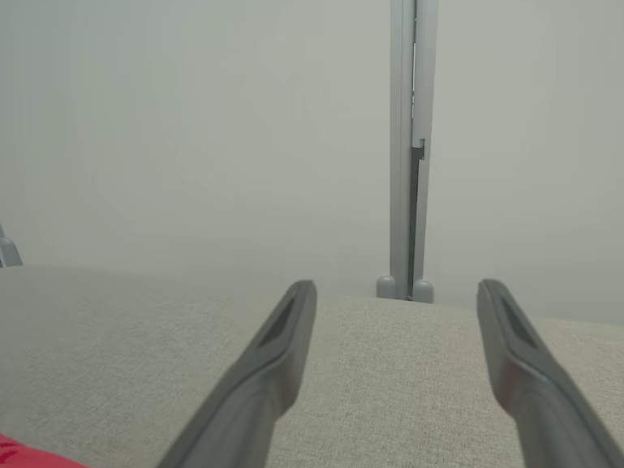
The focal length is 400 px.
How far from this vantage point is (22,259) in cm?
113.6

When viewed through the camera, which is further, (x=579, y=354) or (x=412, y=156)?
(x=412, y=156)

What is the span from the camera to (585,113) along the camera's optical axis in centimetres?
54.5

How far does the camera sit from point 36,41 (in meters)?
0.887

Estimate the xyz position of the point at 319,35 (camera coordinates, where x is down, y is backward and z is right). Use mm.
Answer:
(-318, -669, 14)

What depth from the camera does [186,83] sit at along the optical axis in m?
0.791

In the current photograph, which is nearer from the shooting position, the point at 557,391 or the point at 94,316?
the point at 557,391

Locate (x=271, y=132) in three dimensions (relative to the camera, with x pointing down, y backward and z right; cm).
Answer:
(-18.1, -75.8, -6.9)

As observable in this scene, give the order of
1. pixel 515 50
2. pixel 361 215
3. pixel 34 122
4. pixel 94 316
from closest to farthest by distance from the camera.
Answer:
1. pixel 94 316
2. pixel 515 50
3. pixel 361 215
4. pixel 34 122

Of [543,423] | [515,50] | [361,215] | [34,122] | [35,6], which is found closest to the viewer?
[543,423]

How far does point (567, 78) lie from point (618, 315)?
412mm

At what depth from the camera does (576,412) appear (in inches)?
2.33

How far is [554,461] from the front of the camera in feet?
0.178

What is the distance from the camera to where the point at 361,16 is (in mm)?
634

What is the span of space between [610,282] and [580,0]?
440 mm

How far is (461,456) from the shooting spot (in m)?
0.224

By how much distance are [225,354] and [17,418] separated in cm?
13.9

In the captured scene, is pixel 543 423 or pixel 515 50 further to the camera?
pixel 515 50

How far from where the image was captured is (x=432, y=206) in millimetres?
687

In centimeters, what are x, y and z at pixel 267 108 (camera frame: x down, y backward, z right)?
(-22.0, -74.6, -7.5)

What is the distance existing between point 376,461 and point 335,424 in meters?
0.039

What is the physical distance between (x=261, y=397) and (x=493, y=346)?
49mm

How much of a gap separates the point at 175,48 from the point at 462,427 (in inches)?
30.41
